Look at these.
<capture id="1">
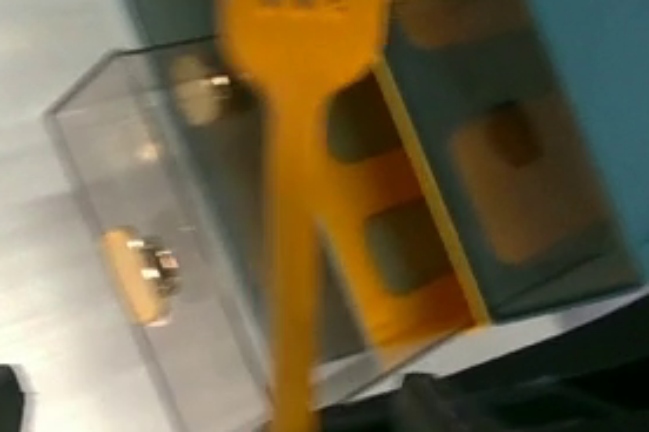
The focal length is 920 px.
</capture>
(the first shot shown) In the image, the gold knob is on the left.
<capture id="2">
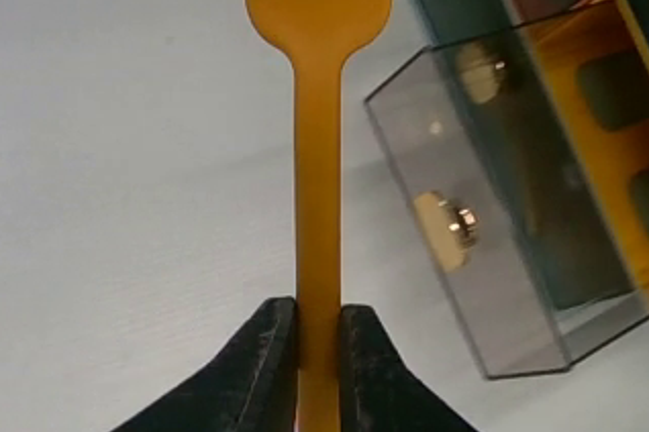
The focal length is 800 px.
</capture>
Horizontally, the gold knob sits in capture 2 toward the right.
